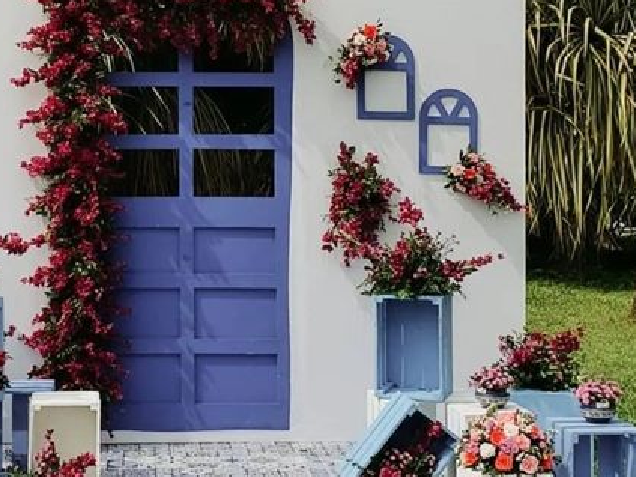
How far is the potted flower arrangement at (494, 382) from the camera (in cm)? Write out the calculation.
Edge pixels: (469, 384), (513, 384)
Physical span ~ 16.4 cm
Span in pixels = 513 - 469 = 44 px
Focal length ~ 1270 px
Depth = focal length * physical span / span in pixels = 1270 * 16.4 / 44 = 473.4 cm
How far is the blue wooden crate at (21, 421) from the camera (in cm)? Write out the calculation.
Edge pixels: (44, 379), (14, 466)
Physical span ~ 37.3 cm
Span in pixels = sqrt((44 - 14)**2 + (466 - 379)**2) = 92 px
Depth = focal length * physical span / span in pixels = 1270 * 37.3 / 92 = 514.9 cm
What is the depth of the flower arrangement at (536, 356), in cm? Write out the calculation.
Edge pixels: (499, 361), (580, 360)
Physical span ~ 30.2 cm
Span in pixels = sqrt((580 - 499)**2 + (361 - 360)**2) = 81 px
Depth = focal length * physical span / span in pixels = 1270 * 30.2 / 81 = 473.5 cm
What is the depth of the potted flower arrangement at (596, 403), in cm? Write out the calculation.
Edge pixels: (575, 395), (622, 395)
Physical span ~ 16.4 cm
Span in pixels = 622 - 575 = 47 px
Depth = focal length * physical span / span in pixels = 1270 * 16.4 / 47 = 443.1 cm
